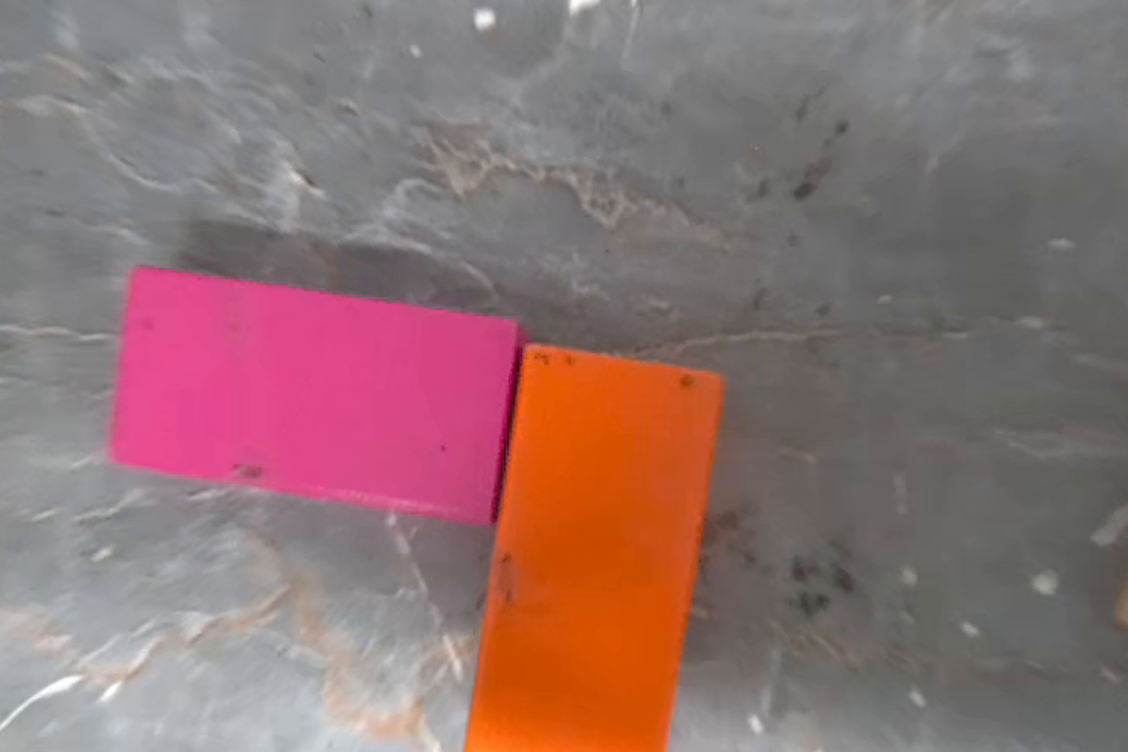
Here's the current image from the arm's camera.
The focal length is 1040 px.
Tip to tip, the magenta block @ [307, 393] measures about 0.059 m.
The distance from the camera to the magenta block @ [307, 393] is 0.153 m.
